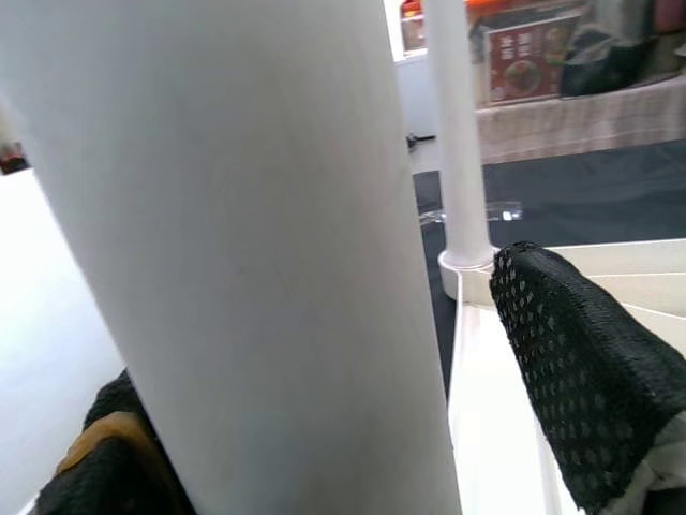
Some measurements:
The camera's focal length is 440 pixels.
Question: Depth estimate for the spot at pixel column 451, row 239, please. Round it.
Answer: Roughly 38 cm.

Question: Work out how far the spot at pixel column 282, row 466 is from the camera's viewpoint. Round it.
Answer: Roughly 6 cm.

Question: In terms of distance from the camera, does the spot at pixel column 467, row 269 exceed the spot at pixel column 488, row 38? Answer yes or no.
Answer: No.

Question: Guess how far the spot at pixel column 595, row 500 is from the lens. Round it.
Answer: Roughly 6 cm.

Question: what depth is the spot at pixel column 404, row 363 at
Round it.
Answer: Roughly 6 cm.

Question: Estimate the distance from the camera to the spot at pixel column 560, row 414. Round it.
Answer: Roughly 7 cm.

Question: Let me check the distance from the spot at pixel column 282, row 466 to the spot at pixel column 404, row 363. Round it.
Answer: Roughly 2 cm.

